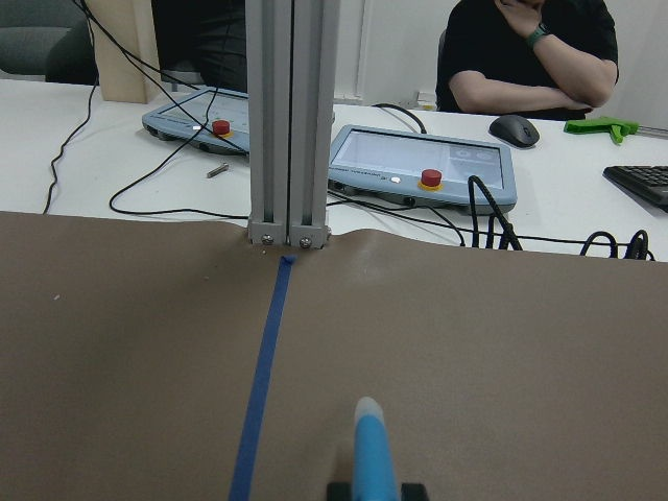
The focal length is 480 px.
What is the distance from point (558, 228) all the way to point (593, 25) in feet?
2.957

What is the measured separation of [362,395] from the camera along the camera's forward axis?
0.990 feet

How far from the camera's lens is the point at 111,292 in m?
0.364

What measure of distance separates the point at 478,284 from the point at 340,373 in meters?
0.155

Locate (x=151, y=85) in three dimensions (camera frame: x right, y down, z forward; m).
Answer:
(-0.380, -0.342, 1.004)

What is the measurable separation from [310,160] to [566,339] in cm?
23.5

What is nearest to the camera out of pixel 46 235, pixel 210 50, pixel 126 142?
pixel 46 235

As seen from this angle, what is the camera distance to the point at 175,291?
1.213 feet

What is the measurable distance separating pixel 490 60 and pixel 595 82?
274mm

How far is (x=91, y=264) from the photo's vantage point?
38.9cm

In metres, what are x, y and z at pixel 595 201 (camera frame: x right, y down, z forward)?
(0.420, -0.075, 0.774)

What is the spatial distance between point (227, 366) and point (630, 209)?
2.350 feet

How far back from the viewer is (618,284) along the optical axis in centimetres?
41.7

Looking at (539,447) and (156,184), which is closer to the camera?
(539,447)

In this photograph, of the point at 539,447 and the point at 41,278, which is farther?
the point at 41,278

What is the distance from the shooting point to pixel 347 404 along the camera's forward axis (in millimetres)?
295

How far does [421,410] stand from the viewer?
0.970 feet

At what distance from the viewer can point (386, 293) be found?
0.385m

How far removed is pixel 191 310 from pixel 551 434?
0.830 feet

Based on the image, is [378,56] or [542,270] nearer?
[542,270]

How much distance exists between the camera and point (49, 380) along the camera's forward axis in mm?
295

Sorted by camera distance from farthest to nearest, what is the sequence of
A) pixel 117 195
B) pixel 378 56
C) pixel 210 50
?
pixel 378 56 > pixel 210 50 > pixel 117 195

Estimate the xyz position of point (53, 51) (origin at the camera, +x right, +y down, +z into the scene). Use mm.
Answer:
(-665, -468, 1137)
